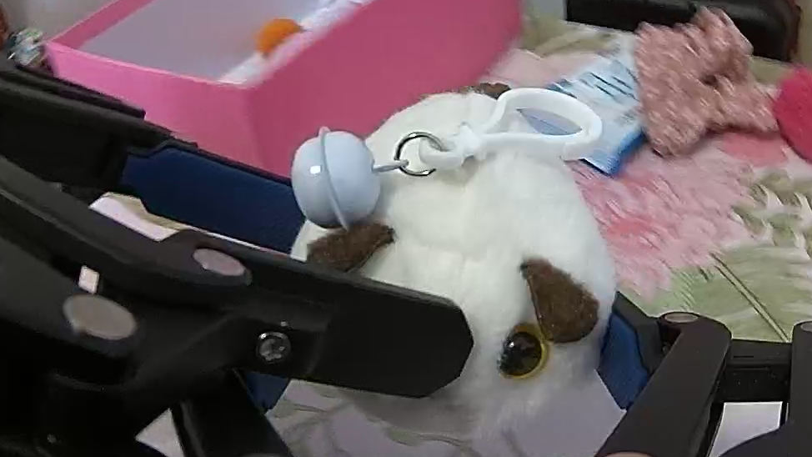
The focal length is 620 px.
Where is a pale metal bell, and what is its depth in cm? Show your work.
Location: (336, 178)
Edges: (295, 197), (373, 165)
Size in pixels = √((373 - 295)² + (197 - 165)²) = 84 px
Physical size ≈ 1.6 cm
Distance = focal length × physical size / size in pixels = 620 × 1.6 / 84 = 11.8 cm
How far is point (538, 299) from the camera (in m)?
0.102
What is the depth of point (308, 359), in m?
0.081
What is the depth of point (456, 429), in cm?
11.0
